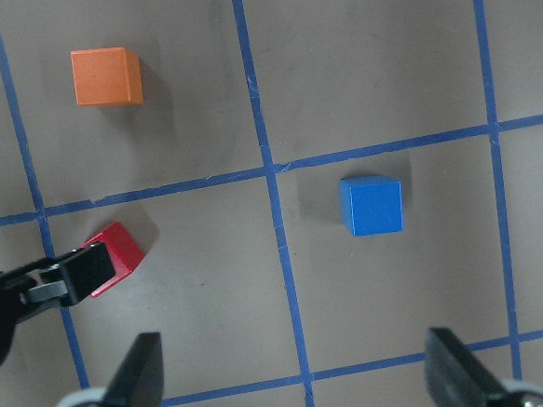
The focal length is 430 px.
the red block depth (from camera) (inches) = 16.6
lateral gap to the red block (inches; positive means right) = -5.7
